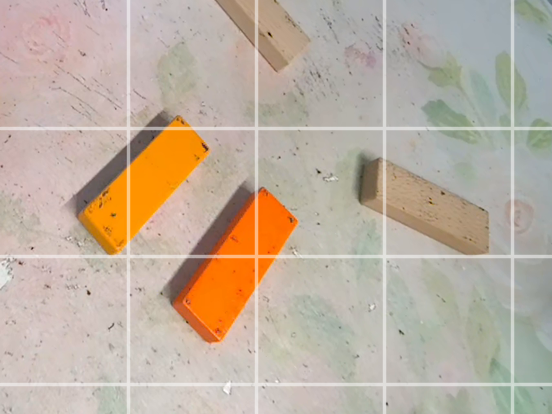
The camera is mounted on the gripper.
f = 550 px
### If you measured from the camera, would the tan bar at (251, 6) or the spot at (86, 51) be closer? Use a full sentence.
From the camera's viewpoint, the closer of the tan bar at (251, 6) and the spot at (86, 51) is the spot at (86, 51).

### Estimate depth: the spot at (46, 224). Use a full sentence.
The scene depth at the spot at (46, 224) is 279 mm.

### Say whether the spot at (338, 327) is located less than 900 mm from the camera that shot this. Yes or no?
Yes

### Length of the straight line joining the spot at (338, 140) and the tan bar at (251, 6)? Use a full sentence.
The 3D distance between the spot at (338, 140) and the tan bar at (251, 6) comes to 104 mm.

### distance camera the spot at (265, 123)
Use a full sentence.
Measured from the camera, the spot at (265, 123) is 378 mm away.

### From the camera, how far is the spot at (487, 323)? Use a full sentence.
The distance from the camera to the spot at (487, 323) is 444 mm.

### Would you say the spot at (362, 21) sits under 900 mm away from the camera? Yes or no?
Yes

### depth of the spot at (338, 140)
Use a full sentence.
The distance from the camera to the spot at (338, 140) is 410 mm.

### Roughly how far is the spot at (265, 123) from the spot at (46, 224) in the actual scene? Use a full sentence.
As the crow flies, the spot at (265, 123) to the spot at (46, 224) is 162 mm.

